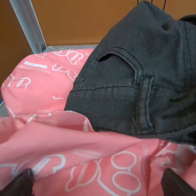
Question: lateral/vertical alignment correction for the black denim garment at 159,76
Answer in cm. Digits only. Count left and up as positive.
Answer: (-6.1, 4.9)

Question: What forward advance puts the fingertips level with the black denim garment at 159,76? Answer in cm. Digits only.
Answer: 6.5

